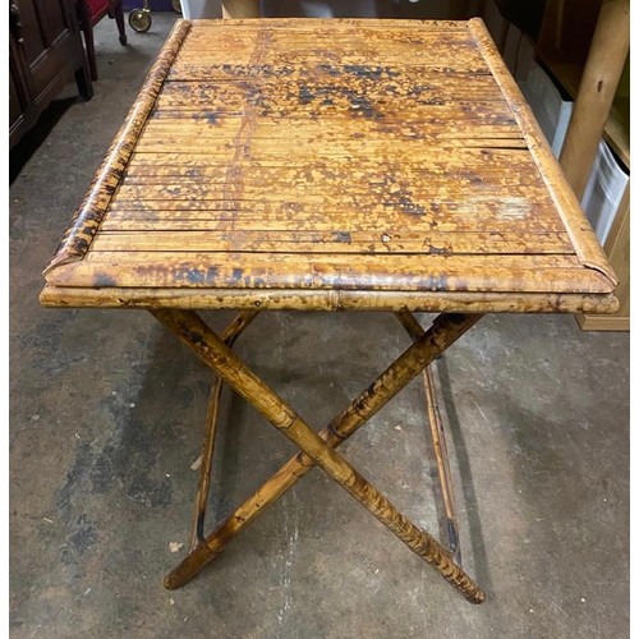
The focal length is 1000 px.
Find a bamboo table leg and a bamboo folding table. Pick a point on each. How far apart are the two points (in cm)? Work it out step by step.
Bamboo table leg: pixel (311, 447), depth ≈ 107.0 cm
Bamboo folding table: pixel (327, 219), depth ≈ 98.8 cm
Offset in the image plane ≈ 23.6 cm
Depth offset = 107.0 − 98.8 = 8.2 cm
Total distance = √(offset in the image plane² + depth offset²) = √(23.6² + 8.2²) = 25.0 cm
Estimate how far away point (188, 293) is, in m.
0.918
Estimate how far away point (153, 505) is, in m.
1.365
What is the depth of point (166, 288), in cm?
92.0
